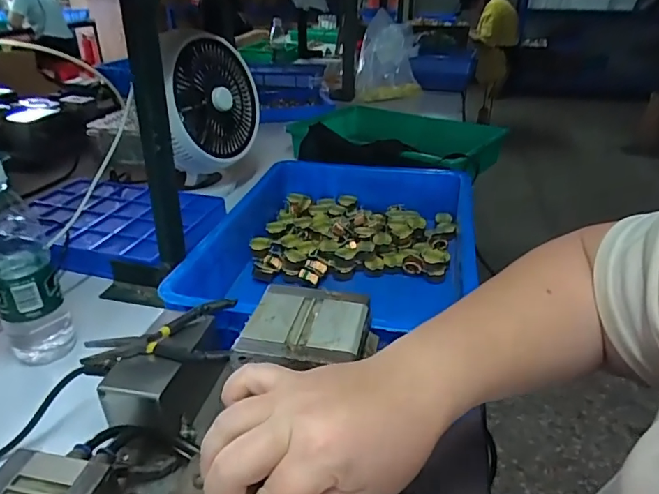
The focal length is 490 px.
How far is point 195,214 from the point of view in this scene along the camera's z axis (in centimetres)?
77.1

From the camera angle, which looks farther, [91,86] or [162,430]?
[91,86]

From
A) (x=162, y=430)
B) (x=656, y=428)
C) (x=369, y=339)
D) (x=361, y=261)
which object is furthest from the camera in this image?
(x=361, y=261)

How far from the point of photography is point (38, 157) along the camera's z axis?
1.067 meters

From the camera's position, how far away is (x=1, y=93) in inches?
47.82

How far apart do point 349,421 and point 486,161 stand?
85.3 centimetres

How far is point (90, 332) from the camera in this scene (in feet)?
2.050

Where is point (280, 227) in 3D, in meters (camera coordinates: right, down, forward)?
(-0.073, -0.029, 0.727)

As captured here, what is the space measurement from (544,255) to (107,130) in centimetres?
97.7

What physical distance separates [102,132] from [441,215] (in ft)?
2.514

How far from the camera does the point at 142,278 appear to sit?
668mm

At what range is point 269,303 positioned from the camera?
409 mm

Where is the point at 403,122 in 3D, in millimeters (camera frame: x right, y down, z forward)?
(181, -303, 1180)

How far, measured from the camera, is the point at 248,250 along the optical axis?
69.6cm

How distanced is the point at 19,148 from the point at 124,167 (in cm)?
25.5

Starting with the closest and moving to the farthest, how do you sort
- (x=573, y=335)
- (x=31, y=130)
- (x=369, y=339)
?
(x=573, y=335) < (x=369, y=339) < (x=31, y=130)

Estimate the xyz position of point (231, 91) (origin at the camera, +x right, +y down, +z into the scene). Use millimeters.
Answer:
(-180, -286, 891)

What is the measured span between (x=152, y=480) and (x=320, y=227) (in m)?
0.434

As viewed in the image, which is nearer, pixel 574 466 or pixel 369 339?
pixel 369 339

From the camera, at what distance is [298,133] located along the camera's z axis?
108.7cm

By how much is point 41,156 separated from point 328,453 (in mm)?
1083

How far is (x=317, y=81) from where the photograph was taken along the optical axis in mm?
1635

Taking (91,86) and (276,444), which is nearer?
(276,444)
